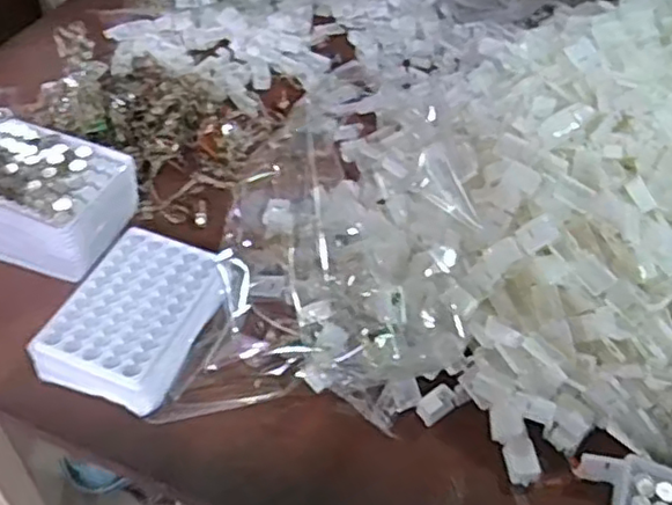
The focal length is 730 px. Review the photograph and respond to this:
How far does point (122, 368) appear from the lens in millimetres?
504

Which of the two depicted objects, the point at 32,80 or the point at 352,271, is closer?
the point at 352,271

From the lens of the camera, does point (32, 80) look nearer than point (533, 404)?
No

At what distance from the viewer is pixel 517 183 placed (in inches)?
21.17

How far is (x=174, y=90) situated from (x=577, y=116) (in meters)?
0.376

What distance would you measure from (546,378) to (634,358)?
6.2cm

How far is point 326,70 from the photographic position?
0.803 m

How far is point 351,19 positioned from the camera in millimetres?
876

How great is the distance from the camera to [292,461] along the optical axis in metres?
0.499

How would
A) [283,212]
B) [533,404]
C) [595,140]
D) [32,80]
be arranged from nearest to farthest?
[533,404], [595,140], [283,212], [32,80]

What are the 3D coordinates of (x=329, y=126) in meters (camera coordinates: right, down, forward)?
(-0.007, -0.126, 0.724)

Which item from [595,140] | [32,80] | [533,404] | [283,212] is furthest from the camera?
[32,80]

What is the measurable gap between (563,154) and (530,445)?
21.3 centimetres

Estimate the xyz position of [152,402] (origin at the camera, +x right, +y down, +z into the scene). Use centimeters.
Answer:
(-12.7, 10.2, 51.5)

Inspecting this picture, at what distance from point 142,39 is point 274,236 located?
33.9 cm

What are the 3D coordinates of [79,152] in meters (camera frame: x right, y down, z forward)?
(-0.215, -0.084, 0.608)

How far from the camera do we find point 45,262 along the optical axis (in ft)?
1.913

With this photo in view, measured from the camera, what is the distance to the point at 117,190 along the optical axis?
59.9 centimetres

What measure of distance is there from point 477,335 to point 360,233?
5.19 inches

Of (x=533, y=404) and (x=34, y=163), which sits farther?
(x=34, y=163)

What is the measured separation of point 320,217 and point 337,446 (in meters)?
0.198

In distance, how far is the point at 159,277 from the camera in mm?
558

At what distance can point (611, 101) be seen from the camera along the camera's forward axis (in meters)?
0.555
